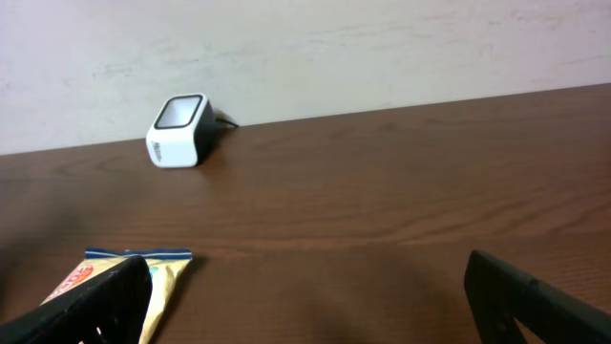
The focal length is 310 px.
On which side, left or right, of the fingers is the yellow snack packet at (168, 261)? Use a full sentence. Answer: In the photo, the yellow snack packet at (168, 261) is found to the left of the gripper.
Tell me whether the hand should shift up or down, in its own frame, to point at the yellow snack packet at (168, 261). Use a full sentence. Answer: For pointing at the yellow snack packet at (168, 261), the required vertical shift in gripper coordinates is down.
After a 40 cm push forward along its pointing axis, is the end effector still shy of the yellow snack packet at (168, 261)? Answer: No.
